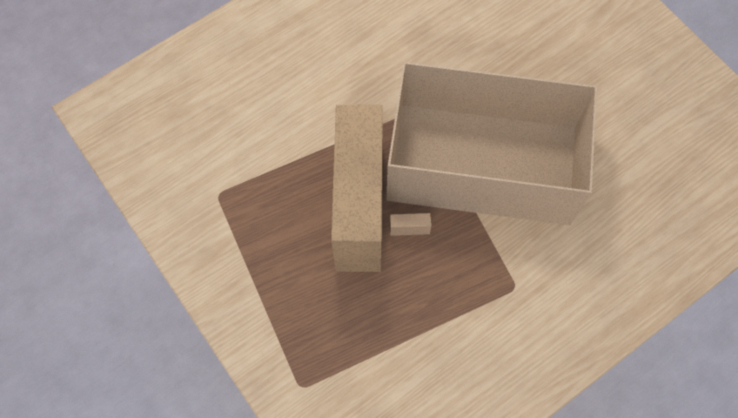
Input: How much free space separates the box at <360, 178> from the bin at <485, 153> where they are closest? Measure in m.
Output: roughly 0.007 meters
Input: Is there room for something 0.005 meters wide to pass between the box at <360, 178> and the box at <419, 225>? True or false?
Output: true
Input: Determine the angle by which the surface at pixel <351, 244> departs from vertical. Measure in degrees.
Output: roughly 2 degrees
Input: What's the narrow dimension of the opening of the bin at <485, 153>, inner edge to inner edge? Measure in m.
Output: roughly 0.145 meters
